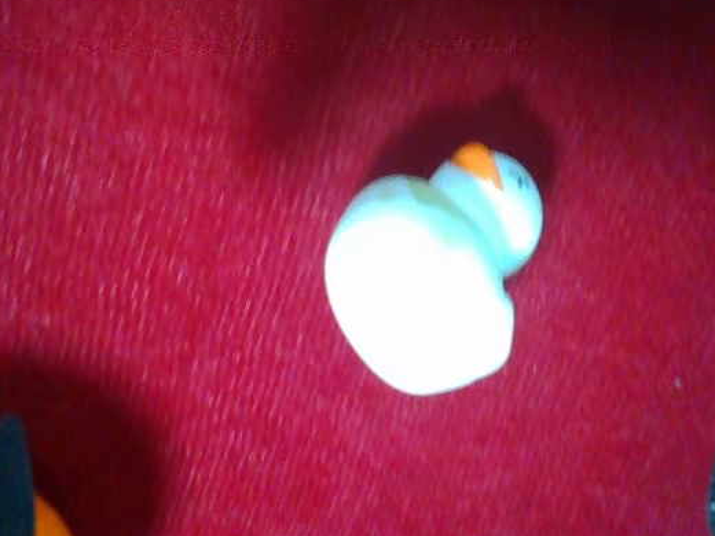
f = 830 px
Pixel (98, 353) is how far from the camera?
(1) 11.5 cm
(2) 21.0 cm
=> 2
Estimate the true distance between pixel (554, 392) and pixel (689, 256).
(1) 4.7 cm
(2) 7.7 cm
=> 1
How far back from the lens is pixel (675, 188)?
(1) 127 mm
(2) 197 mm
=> 2
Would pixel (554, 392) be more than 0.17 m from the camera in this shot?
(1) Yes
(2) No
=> 1
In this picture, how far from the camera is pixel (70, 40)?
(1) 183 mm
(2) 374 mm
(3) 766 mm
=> 1
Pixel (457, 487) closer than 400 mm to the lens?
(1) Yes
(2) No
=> 1
